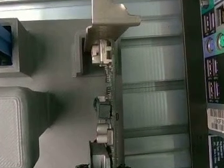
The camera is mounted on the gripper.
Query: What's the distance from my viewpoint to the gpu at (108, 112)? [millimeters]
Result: Approximately 149 millimeters
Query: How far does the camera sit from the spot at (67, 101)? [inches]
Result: Approximately 8.6 inches
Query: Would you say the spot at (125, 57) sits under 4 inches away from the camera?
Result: No
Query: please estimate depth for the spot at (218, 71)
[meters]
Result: Approximately 0.200 meters
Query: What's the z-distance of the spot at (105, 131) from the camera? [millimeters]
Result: Approximately 149 millimeters
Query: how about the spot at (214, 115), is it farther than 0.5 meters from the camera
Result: No
